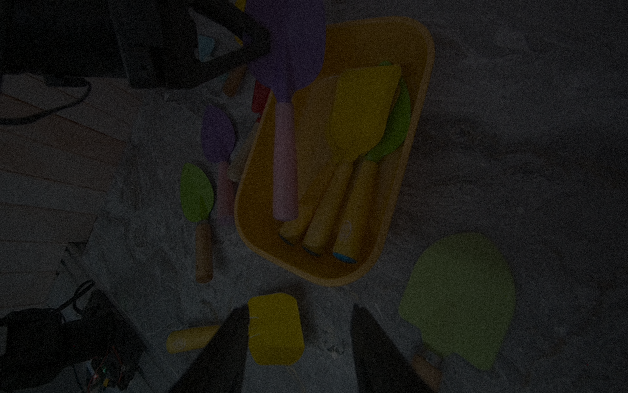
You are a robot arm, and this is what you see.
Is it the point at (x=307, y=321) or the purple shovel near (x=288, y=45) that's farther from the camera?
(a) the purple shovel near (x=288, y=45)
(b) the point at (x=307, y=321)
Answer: (b) the point at (x=307, y=321)
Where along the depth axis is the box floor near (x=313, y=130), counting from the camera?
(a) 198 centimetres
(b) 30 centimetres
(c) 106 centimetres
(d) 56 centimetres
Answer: (b) 30 centimetres
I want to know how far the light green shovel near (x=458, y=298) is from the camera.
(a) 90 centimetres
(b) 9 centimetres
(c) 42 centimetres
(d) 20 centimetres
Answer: (d) 20 centimetres
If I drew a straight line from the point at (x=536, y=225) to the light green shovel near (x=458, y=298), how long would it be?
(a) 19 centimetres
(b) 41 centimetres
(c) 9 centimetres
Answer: (c) 9 centimetres
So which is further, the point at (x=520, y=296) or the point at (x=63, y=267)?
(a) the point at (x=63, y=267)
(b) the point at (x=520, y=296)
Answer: (a) the point at (x=63, y=267)
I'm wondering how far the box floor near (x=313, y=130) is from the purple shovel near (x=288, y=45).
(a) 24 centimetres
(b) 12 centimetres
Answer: (b) 12 centimetres
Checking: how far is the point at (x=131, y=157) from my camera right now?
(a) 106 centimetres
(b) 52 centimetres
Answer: (b) 52 centimetres
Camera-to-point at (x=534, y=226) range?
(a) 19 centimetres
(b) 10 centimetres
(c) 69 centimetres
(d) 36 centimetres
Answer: (a) 19 centimetres
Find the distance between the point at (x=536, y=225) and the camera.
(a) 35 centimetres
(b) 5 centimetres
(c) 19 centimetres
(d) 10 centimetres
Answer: (c) 19 centimetres
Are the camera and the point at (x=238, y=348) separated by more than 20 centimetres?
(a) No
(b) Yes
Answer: (a) No
